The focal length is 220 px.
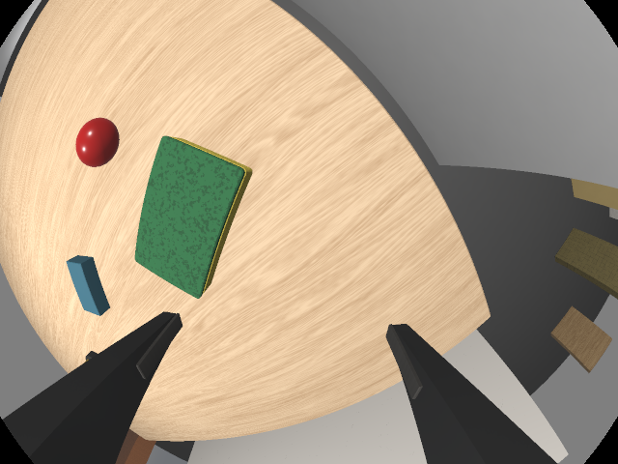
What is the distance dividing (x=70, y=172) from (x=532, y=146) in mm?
771

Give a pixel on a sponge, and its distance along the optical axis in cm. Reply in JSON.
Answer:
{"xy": [188, 213], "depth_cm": 14.5}

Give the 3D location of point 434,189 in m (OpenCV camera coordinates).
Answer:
(0.105, -0.035, 0.166)

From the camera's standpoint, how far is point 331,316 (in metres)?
0.200

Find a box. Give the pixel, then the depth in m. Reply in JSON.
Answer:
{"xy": [88, 284], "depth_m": 0.174}

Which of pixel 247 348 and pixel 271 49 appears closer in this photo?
pixel 271 49

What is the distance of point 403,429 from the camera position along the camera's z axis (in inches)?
11.56

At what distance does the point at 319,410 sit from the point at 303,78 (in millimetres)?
390

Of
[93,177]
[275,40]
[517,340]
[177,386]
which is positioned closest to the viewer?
[275,40]

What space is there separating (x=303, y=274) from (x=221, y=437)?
451 millimetres

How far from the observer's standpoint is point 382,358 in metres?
0.218

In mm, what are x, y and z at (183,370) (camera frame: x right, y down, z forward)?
(-173, 191, 234)

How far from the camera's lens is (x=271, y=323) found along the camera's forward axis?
203 millimetres

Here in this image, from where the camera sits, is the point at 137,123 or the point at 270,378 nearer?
the point at 137,123

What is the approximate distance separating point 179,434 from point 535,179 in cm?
176.6

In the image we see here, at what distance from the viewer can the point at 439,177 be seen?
0.752m

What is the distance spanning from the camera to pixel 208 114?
0.493 ft

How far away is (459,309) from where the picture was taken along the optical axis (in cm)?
20.1

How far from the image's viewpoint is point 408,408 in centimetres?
33.0

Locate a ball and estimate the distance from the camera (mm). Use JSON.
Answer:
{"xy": [97, 142], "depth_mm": 117}
